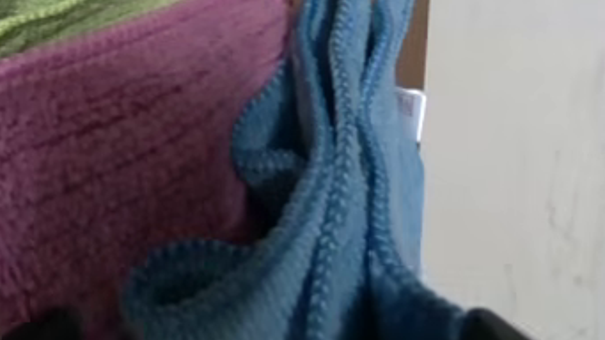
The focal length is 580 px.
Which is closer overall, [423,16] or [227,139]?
[227,139]

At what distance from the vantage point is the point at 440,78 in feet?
1.150

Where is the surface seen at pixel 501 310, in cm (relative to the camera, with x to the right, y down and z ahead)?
(11.8, 8.3, 35.8)

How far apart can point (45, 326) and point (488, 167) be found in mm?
305

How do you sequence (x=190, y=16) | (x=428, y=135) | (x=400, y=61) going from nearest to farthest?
(x=190, y=16) < (x=400, y=61) < (x=428, y=135)

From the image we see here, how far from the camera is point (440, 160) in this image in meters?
0.361

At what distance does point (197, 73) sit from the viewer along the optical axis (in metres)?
0.116

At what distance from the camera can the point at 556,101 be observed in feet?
1.079

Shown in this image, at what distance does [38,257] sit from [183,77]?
0.043 meters

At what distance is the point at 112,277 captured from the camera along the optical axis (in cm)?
10.3

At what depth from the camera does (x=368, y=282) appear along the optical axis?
4.34 inches

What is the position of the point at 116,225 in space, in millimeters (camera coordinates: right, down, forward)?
(-34, 10, 102)

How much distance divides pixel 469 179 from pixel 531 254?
5.4 centimetres

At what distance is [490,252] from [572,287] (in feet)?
0.152

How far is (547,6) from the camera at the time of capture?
0.325m

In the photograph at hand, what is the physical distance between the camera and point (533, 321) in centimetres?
34.8

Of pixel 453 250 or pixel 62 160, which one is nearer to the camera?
pixel 62 160

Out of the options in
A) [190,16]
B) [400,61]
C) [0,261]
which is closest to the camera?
[0,261]

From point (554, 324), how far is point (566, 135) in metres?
0.108

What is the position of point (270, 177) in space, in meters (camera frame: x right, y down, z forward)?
(-0.007, 0.002, 0.128)

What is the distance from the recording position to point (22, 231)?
9.0 centimetres

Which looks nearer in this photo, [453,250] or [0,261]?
[0,261]
